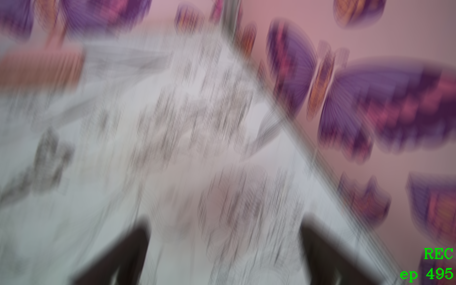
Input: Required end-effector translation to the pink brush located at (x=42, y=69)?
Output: 32cm to the left, 7cm up, 23cm forward
